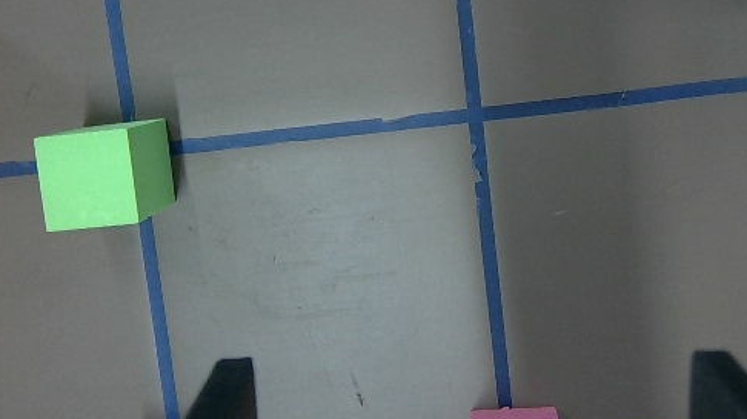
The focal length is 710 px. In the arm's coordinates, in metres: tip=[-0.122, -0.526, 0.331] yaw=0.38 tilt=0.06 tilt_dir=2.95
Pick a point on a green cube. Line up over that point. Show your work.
Green cube: at (106, 174)
Where the gripper would land: (457, 162)
Offset right in the picture ~ -0.223 m
Offset up in the picture ~ 0.000 m
Picture right, in the arm's axes = (cos(yaw), sin(yaw)) = (cos(0.38), sin(0.38)) = (0.929, 0.371)
Picture up, in the arm's axes = (-sin(yaw), cos(yaw)) = (-0.371, 0.929)
Move = offset right * picture right + offset up * picture up = -0.223 * (0.929, 0.371) + 0.000 * (-0.371, 0.929) = (-0.207, -0.083) m
Goal = tip + move = (-0.122, -0.526) + (-0.207, -0.083) = (-0.329, -0.609) m
Length of the move = sqrt((-0.207)**2 + (-0.083)**2) = 0.223 m
Already lined up (within 0.02 m)? 0.223 >= 0.02, so no
